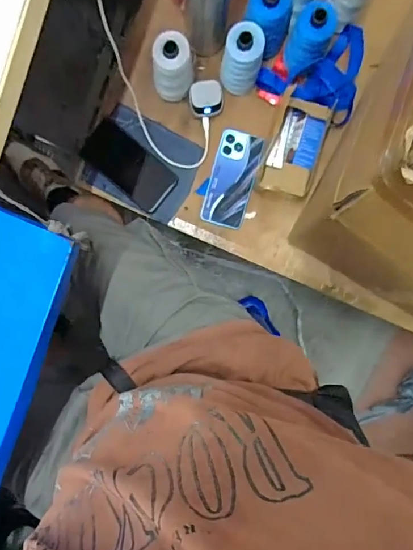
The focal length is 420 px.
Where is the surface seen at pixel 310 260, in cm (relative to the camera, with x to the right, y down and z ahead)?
(19.5, -2.3, 83.4)

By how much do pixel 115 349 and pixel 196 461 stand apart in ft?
1.087

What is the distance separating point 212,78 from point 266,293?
1.915 feet

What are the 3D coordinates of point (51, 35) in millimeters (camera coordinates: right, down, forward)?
(-356, -535, 1039)

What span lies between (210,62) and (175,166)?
6.98 inches

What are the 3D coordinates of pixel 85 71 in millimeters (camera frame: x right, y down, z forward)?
(-307, -502, 1138)

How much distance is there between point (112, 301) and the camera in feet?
1.844

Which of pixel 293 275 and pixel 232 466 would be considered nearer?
pixel 232 466

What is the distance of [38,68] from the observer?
1.027 meters

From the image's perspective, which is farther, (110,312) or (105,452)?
(110,312)

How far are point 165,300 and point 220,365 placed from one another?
11.9 cm

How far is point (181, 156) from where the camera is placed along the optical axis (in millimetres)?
827

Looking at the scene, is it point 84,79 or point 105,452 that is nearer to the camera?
point 105,452

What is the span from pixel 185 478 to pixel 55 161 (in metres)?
0.998

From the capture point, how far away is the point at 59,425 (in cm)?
53.5

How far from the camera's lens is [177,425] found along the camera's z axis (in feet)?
1.056

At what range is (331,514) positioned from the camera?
0.681ft

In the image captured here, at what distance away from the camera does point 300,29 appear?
0.737m

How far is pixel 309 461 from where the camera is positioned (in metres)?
0.244

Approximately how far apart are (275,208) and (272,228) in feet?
0.116

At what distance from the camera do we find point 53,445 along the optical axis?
0.536 metres

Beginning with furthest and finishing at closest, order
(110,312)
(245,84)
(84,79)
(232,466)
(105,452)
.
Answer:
(84,79)
(245,84)
(110,312)
(105,452)
(232,466)

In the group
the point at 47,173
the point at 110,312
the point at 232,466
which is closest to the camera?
the point at 232,466
